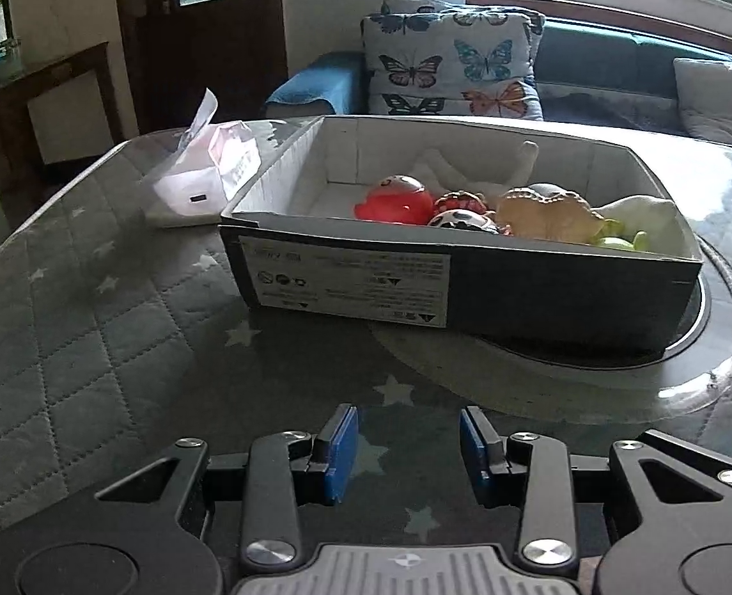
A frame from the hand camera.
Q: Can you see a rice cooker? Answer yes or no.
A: no
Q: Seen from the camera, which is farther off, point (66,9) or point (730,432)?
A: point (66,9)
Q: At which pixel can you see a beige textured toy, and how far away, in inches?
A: (546,215), 11.2 inches
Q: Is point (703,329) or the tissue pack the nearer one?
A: I'd say point (703,329).
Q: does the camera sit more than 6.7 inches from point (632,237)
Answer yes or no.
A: yes
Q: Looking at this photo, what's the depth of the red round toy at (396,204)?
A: Around 12.7 inches.
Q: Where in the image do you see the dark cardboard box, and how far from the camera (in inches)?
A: (566,286), 9.4 inches
